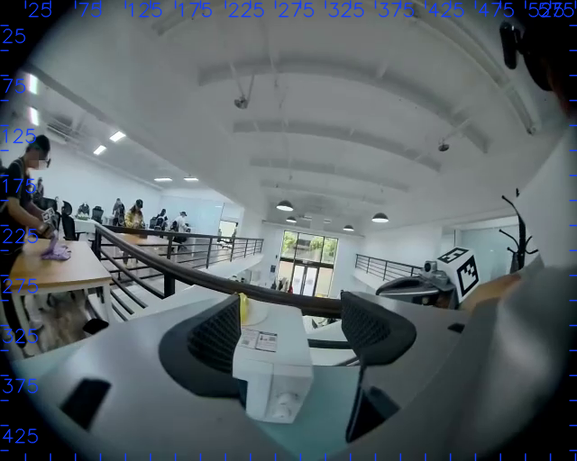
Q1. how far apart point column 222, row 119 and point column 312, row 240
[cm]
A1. 695 centimeters.

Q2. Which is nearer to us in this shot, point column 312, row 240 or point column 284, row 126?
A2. Point column 284, row 126.

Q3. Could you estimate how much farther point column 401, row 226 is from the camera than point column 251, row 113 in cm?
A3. 254 centimeters.

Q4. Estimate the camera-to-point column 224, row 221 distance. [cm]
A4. 541 centimeters.

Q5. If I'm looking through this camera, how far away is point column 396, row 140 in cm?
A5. 228 centimeters.

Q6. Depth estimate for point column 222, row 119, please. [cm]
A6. 229 centimeters.

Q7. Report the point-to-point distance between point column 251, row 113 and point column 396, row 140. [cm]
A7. 322 centimeters.

